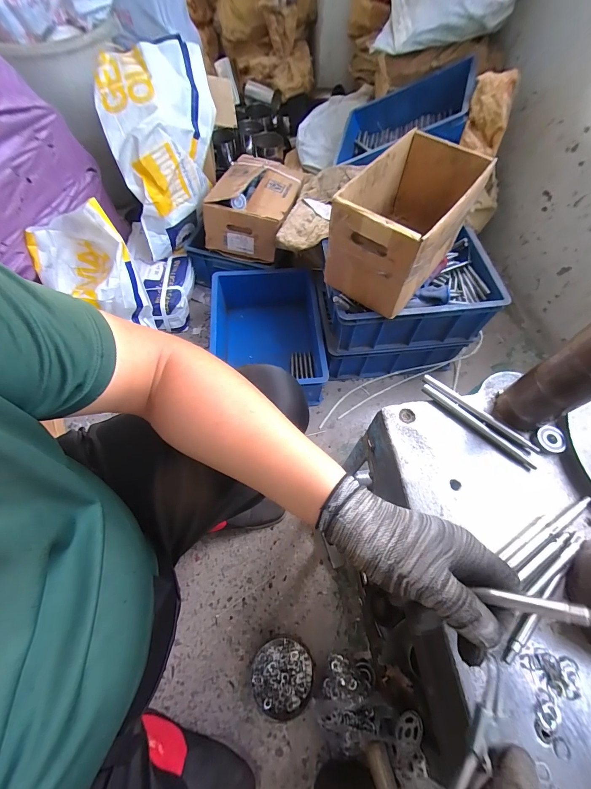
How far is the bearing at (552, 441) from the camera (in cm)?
41.9
